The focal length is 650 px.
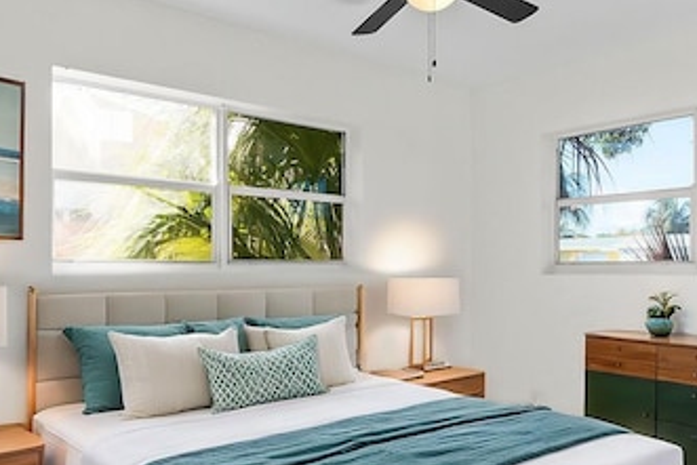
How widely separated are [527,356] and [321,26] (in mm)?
2727

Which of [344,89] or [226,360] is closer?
[226,360]

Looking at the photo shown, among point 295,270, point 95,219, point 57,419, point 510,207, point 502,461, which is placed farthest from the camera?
point 510,207

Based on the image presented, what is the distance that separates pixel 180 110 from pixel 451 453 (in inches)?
103

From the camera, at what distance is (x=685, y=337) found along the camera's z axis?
3.81 m

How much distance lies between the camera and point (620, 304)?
430cm

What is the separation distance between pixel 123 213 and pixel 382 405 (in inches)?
71.2

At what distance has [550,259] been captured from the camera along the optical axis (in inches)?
189

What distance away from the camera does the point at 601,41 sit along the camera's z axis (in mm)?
4234

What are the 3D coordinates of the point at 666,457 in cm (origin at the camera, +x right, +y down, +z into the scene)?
(120, 86, 243)

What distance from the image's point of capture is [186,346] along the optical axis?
9.85 feet

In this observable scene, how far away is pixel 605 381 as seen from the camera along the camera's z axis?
3.90 metres

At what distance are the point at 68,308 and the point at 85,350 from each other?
266mm

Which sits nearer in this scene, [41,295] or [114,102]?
[41,295]

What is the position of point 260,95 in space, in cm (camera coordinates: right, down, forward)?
(-55, -83, 406)

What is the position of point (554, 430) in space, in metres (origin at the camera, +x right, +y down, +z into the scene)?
(0.82, 0.79, 2.56)

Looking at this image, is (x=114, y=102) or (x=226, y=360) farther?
(x=114, y=102)

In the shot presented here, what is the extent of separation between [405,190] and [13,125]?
2.65m

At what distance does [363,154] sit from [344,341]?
58.7 inches

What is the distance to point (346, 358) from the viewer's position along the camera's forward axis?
3604mm

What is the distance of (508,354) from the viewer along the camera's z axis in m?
4.91

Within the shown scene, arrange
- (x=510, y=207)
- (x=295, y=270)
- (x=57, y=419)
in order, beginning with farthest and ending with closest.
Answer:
(x=510, y=207) > (x=295, y=270) > (x=57, y=419)

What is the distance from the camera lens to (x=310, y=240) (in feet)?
14.6
